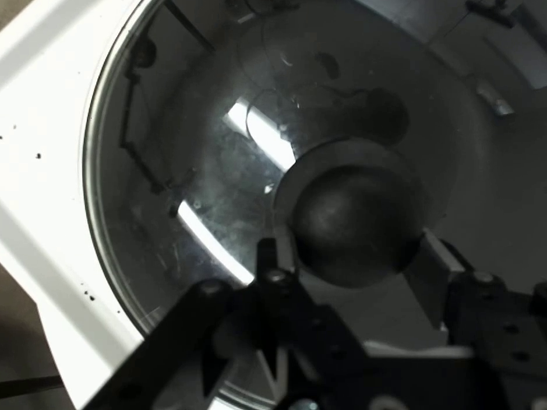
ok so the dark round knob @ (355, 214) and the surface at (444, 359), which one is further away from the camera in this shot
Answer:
the dark round knob @ (355, 214)
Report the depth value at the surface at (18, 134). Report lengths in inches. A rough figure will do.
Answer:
13 in
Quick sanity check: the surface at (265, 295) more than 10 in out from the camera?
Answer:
no
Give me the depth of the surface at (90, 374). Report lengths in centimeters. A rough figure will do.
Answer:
37 cm
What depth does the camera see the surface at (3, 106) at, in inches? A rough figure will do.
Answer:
12 in
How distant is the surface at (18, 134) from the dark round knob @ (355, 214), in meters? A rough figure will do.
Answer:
0.29 m
